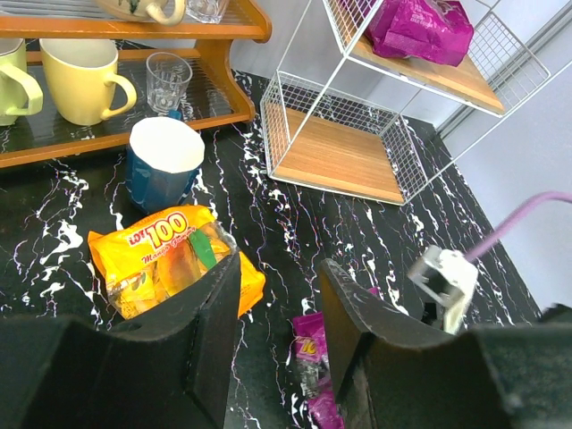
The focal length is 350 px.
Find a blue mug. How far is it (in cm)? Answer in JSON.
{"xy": [165, 149], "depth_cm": 38.6}
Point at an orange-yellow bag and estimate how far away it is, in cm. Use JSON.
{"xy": [147, 261], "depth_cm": 37.7}
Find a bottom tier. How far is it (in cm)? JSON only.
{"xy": [352, 149], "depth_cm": 72.8}
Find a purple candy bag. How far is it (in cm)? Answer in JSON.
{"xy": [310, 348], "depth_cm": 42.4}
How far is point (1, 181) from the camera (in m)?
0.40
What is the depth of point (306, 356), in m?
0.43
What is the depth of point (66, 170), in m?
0.44
